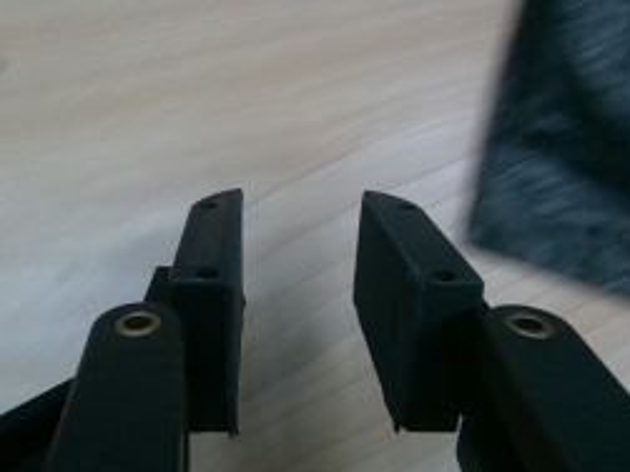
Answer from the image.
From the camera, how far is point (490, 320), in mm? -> 75 mm
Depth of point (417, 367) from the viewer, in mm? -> 79 mm
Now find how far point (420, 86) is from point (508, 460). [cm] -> 11 cm
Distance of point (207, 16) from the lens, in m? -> 0.15 m
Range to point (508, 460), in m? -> 0.07 m
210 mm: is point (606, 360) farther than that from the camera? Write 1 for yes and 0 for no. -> 0
